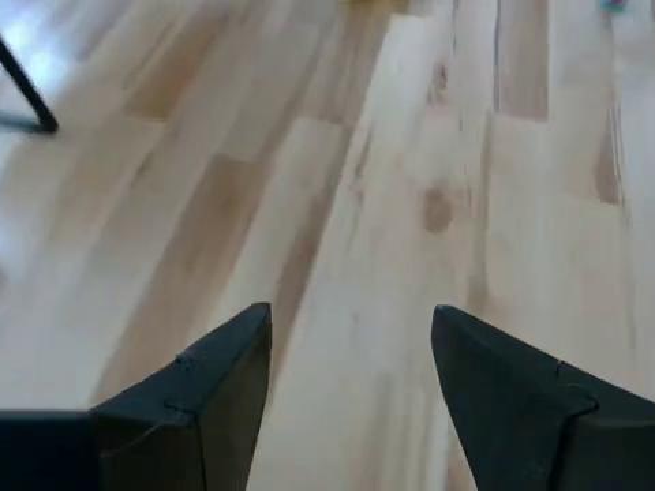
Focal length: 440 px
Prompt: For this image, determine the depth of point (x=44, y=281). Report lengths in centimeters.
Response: 24.1

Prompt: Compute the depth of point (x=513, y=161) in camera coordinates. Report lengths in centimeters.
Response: 29.4

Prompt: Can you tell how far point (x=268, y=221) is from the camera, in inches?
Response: 10.5

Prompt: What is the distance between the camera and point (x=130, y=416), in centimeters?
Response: 5.5

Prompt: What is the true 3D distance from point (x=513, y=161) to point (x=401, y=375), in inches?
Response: 6.5

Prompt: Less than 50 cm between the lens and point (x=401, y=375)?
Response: yes

